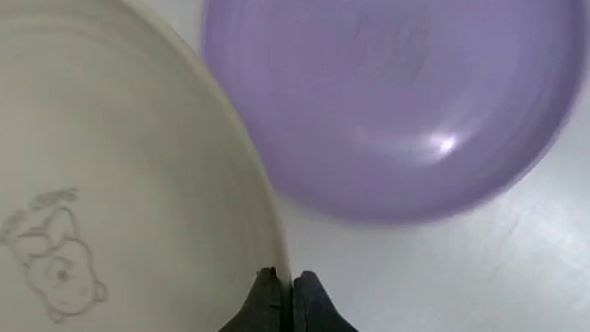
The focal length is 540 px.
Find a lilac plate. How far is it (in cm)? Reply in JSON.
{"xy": [397, 34], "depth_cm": 29.1}
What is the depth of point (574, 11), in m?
0.28
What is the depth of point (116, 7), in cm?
15.0
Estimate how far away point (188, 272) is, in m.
0.16
